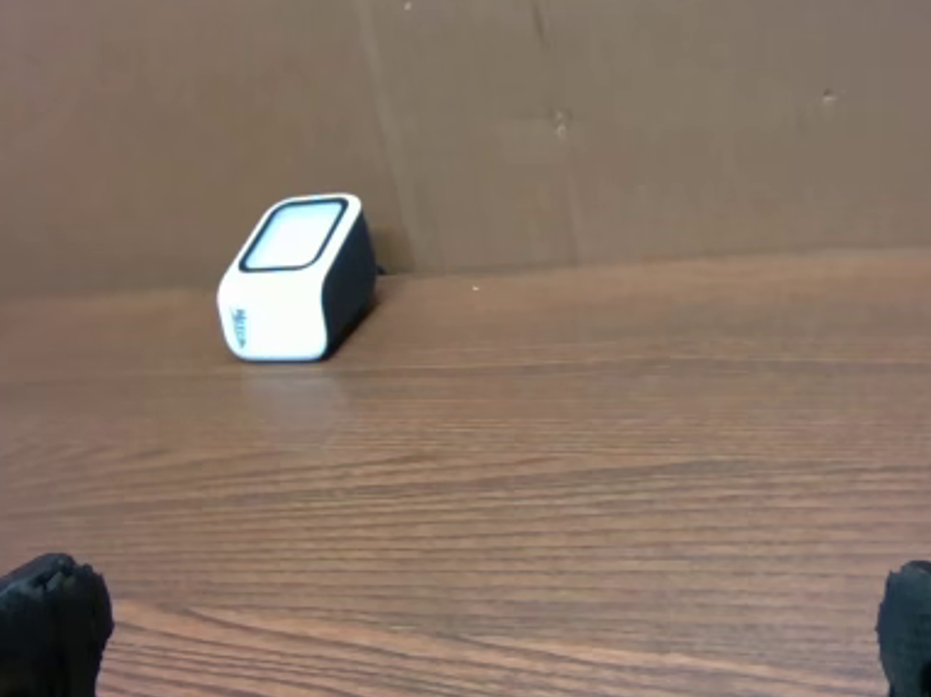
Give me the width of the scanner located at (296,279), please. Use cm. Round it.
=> 12 centimetres
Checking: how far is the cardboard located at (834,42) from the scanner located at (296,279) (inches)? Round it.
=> 16 inches
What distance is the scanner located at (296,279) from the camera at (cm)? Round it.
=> 57 centimetres
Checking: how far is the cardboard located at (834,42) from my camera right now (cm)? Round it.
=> 53 centimetres
